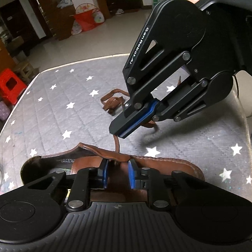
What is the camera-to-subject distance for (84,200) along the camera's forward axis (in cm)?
6.3

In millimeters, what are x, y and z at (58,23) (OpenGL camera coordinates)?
(-1678, 2633, -2697)

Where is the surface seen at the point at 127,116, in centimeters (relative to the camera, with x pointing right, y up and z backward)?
(0.2, 1.0, -15.5)

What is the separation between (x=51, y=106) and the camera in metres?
0.370

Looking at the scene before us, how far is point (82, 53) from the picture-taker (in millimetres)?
2106

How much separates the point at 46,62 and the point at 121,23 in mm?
1896

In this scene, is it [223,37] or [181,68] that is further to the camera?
[181,68]

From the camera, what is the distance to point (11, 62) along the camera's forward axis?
1633 mm

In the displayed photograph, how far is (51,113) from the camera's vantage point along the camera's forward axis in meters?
0.350

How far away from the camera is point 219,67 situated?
0.358 ft

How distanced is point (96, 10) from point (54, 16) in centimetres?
108.2

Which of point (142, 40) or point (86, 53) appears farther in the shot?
point (86, 53)

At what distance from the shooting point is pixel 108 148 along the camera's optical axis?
25.9 centimetres

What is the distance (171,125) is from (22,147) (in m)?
0.360

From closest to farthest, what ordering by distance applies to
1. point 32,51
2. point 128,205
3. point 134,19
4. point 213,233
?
point 213,233
point 128,205
point 134,19
point 32,51

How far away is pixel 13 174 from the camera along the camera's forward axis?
26.5cm

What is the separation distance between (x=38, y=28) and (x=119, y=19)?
2.522 metres
